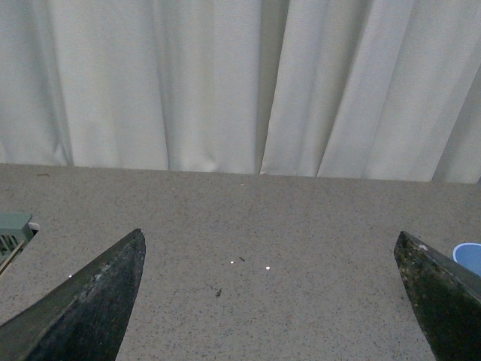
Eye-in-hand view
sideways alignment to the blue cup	273 millimeters right
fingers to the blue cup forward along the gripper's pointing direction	198 millimeters
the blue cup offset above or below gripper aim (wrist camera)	192 millimeters down
